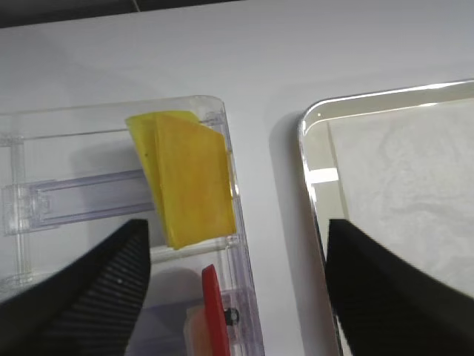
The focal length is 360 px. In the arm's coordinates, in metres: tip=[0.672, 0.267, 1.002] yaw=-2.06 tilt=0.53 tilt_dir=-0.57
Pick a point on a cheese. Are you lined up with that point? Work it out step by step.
Cheese: pixel (193, 182)
Spot straight below the gripper: (228, 230)
Error right in the picture ~ -0.024 m
Error up in the picture ~ 0.032 m
Picture right, in the arm's axes = (cos(yaw), sin(yaw)) = (cos(-2.06), sin(-2.06)) = (-0.470, -0.883)
Picture up, in the arm's axes = (-sin(yaw), cos(yaw)) = (0.883, -0.470)
Move = error right * picture right + error up * picture up = -0.024 * (-0.470, -0.883) + 0.032 * (0.883, -0.470) = (0.040, 0.006) m
Goal = tip + move = (0.672, 0.267) + (0.040, 0.006) = (0.712, 0.273) m
Length of the move = sqrt(0.040**2 + 0.006**2) = 0.040 m
Lined up (within 0.02 m)? 0.040 >= 0.02, so no
